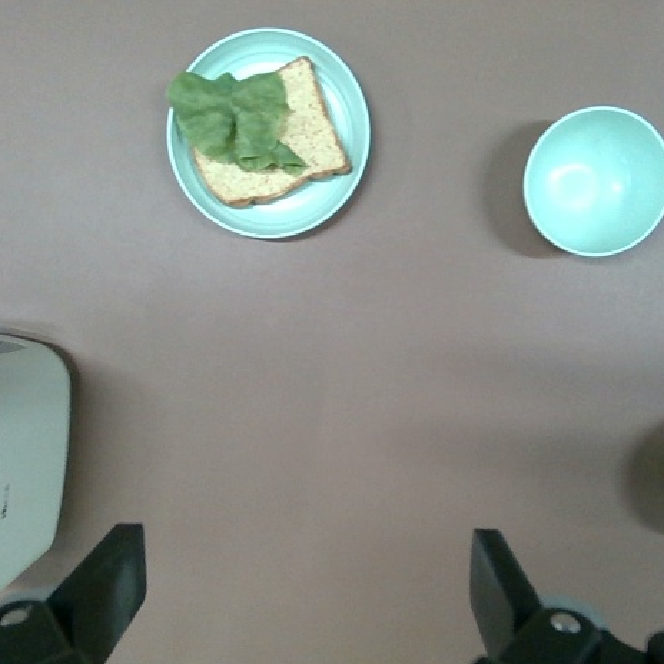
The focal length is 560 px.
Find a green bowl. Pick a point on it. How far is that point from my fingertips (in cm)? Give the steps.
Where the fingertips would meet: at (308, 559), depth: about 16.4 cm
Green bowl: at (598, 175), depth: about 54.6 cm
Forward = object depth - fingertip depth = 54.6 - 16.4 = 38.2 cm
Right of the fingertips: about 26.3 cm
Down from the fingertips: about -23.5 cm
Distance = sqrt(forward^2 + right^2 + down^2) = sqrt(38.2^2 + 26.3^2 + (-23.5)^2) = 52.0 cm
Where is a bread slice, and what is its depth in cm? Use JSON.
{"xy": [308, 135], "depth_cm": 53.9}
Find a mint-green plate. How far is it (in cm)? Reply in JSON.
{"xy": [255, 50], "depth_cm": 54.4}
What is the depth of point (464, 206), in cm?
56.5
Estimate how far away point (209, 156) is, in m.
0.54
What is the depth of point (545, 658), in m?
0.09
